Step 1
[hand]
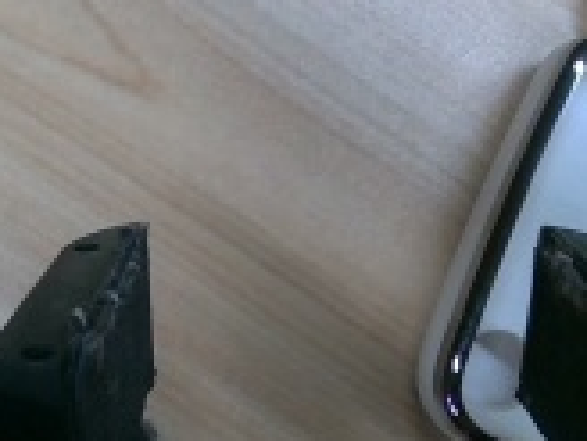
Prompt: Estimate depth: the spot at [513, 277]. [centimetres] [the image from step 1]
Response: 12.2 centimetres

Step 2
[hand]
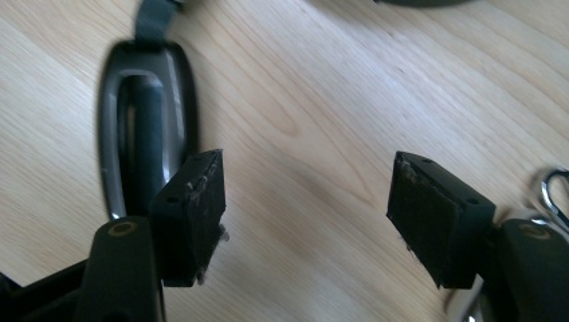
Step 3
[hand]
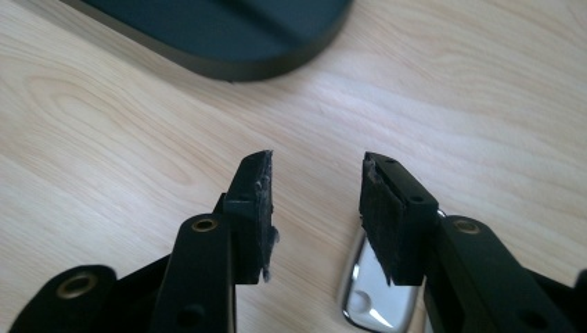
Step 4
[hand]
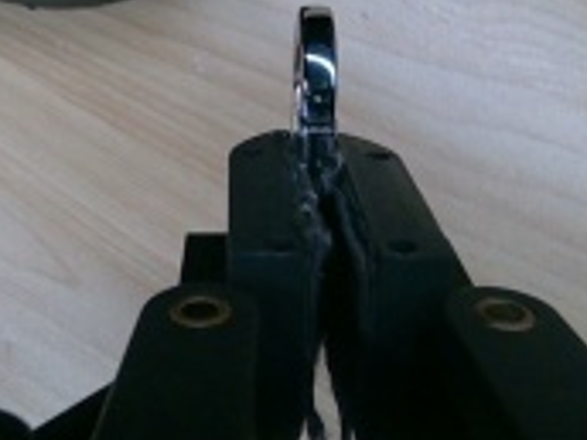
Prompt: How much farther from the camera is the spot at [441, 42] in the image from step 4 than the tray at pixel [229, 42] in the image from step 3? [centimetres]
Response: 5.3 centimetres

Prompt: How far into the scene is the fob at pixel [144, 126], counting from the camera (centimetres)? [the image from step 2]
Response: 11.4 centimetres

